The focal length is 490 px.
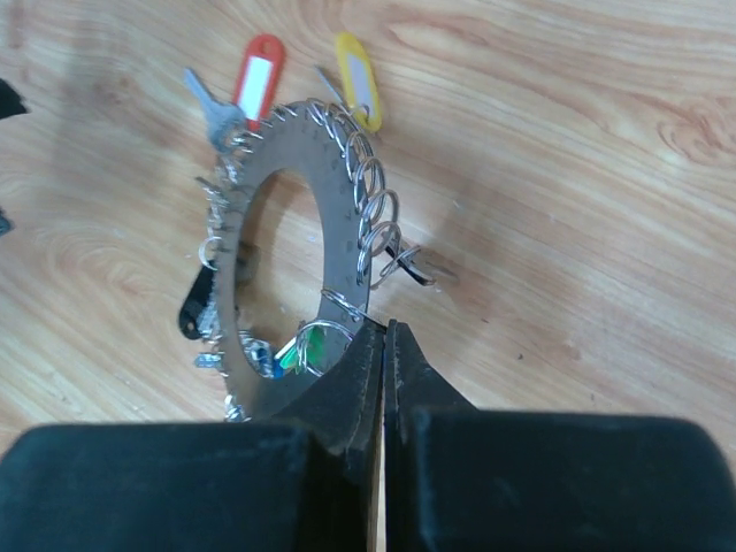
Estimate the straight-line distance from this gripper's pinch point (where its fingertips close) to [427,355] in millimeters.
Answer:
92

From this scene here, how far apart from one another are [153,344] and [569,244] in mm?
234

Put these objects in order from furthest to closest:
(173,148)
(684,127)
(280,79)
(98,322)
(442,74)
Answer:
(98,322)
(173,148)
(280,79)
(442,74)
(684,127)

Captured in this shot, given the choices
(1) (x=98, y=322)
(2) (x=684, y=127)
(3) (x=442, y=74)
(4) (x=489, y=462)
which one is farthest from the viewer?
(1) (x=98, y=322)

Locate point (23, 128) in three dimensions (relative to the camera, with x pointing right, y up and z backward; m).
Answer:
(-0.215, 0.092, -0.312)

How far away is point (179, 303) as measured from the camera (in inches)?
11.10

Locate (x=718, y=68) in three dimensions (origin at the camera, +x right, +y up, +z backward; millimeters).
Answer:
(134, 80, -182)

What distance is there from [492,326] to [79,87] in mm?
271

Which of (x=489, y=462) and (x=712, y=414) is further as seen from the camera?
(x=712, y=414)

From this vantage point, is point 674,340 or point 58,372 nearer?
point 674,340

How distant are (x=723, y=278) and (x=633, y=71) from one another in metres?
0.090

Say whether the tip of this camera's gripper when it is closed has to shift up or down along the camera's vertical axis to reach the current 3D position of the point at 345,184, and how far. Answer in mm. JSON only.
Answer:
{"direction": "up", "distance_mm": 48}

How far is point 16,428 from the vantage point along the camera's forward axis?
34.0cm

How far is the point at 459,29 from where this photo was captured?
214 millimetres

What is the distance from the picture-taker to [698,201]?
0.620 feet

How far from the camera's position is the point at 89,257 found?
0.303 m

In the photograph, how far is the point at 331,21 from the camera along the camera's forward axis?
0.770 ft

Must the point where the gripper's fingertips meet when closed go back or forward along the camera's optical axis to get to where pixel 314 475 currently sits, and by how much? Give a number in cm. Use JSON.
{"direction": "back", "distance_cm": 10.8}

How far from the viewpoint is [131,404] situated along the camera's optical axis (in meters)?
0.302

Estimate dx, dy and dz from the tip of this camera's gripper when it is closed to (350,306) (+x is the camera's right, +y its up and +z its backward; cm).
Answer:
(-0.4, 0.8, -0.7)

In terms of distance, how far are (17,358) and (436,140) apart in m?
0.309

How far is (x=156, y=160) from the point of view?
0.278 meters

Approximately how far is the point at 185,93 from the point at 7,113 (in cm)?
8.1

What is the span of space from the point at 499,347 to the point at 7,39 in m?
0.346

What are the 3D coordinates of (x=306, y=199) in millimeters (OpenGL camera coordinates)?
(-30, 38, -248)

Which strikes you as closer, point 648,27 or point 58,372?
point 648,27

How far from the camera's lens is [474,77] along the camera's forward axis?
0.702ft
